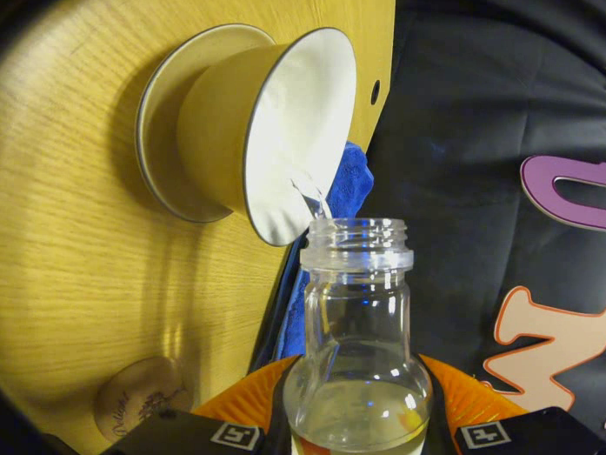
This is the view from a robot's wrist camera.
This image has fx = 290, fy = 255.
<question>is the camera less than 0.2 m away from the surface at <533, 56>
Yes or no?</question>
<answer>No.</answer>
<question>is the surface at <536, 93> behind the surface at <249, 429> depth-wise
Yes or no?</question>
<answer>Yes.</answer>
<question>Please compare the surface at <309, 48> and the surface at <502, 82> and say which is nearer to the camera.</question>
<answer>surface at <309, 48></answer>
